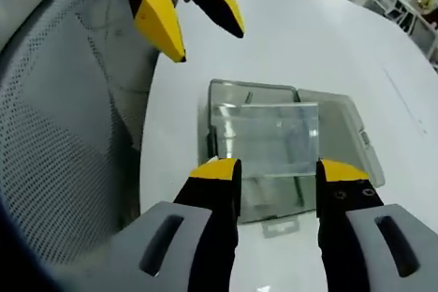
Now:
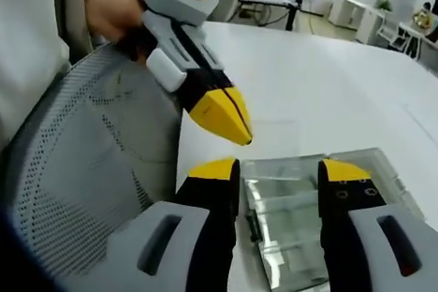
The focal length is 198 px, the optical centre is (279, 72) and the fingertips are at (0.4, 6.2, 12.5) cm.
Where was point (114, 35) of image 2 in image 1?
out of view
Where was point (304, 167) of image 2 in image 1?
[272, 98]
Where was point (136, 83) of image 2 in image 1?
[123, 9]
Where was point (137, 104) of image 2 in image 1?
[121, 32]
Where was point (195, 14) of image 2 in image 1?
out of view
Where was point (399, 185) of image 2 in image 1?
[364, 139]
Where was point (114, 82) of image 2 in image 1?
[103, 6]
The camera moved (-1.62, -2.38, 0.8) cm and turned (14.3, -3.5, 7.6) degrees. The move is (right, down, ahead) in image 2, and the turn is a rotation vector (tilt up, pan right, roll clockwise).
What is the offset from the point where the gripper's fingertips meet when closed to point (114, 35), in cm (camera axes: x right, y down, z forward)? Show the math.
Match in image 1: out of view, so can't triangulate
Estimated depth ≈ 14.1 cm
Right of the camera ≈ -16.1 cm
Down from the camera ≈ -3.6 cm
Offset = (right, down, depth) − fingertips = (-16.1, -3.6, 14.1) − (0.4, 6.2, 12.5) = (-16.5, -9.8, 1.6) cm
Is that point where the fingertips would close? no
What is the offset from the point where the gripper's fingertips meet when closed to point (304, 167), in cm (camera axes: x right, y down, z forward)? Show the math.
Match in image 1: (272, 98)
Lens distortion: too large to triangulate
Estimated depth ≈ 24.2 cm
Right of the camera ≈ 3.4 cm
Down from the camera ≈ 12.8 cm
Offset = (right, down, depth) − fingertips = (3.4, 12.8, 24.2) − (0.4, 6.2, 12.5) = (3.0, 6.6, 11.7) cm
Is that point where the fingertips would close? no
